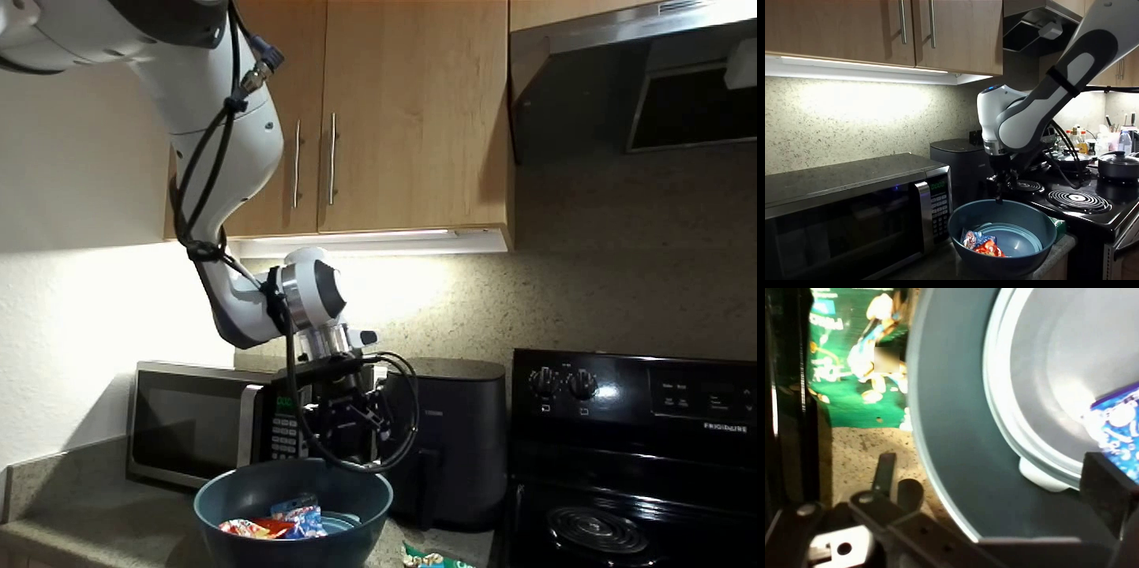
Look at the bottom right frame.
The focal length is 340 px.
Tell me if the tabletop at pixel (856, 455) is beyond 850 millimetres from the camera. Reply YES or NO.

NO

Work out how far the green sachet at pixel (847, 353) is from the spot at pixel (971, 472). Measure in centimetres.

~14.6 centimetres

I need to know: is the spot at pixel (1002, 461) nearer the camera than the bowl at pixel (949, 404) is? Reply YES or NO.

NO

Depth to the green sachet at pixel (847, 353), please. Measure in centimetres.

~28.8 centimetres

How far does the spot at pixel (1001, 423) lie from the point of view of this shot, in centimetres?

~27.7 centimetres

